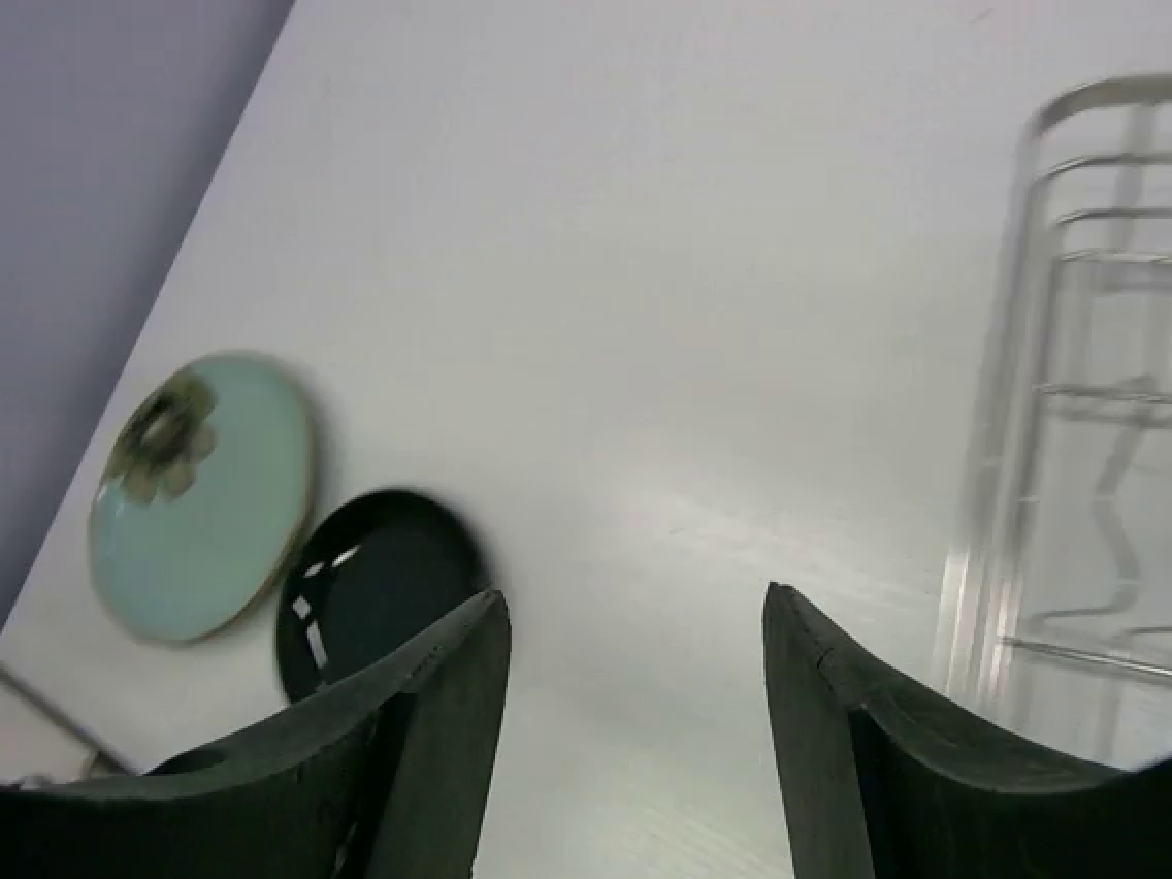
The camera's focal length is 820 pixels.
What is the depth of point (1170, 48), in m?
0.379
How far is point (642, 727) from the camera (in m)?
0.391
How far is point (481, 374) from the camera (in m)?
0.485
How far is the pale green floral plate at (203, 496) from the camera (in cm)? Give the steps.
Physical size ~ 19.4 cm
Edges: (147, 638), (259, 358)
Size in pixels = sqrt((259 - 147)**2 + (638 - 358)**2) = 302 px
Depth = focal length * physical size / size in pixels = 820 * 19.4 / 302 = 52.7 cm
